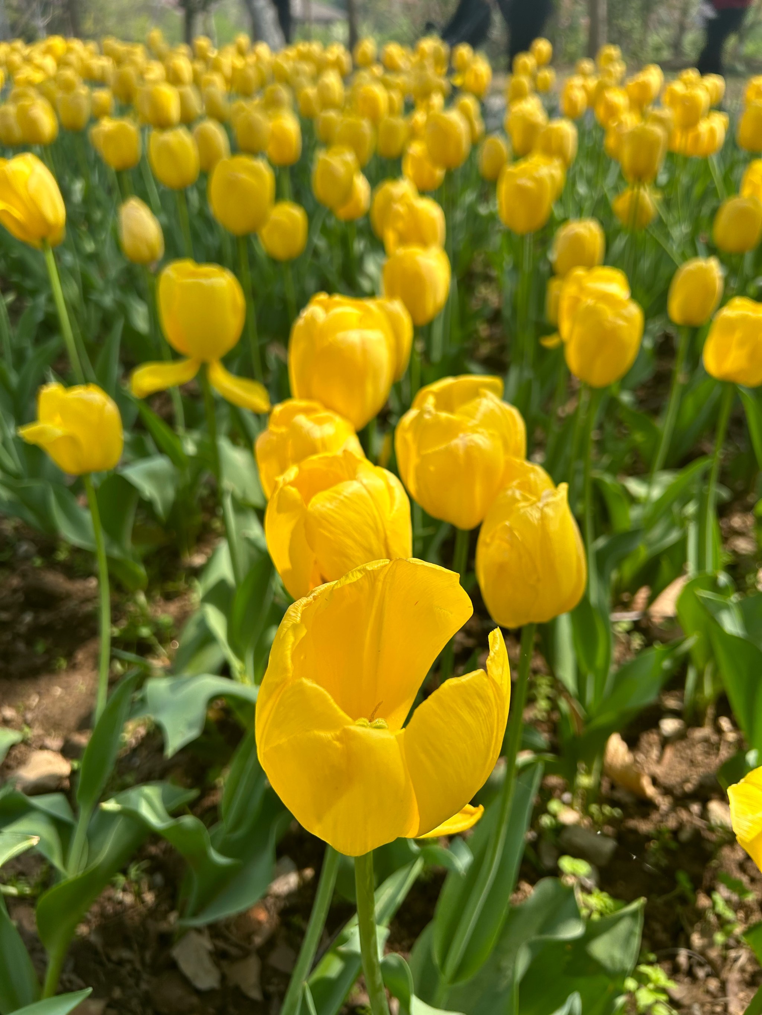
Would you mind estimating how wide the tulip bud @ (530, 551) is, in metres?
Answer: Something like 0.036 meters.
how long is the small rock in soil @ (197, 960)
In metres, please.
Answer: 0.028 meters end to end.
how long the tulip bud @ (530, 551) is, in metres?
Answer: 0.054 meters or so.
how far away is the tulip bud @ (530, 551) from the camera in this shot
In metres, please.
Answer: Roughly 0.399 meters from the viewpoint.
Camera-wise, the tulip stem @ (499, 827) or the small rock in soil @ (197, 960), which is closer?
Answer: Should be the tulip stem.
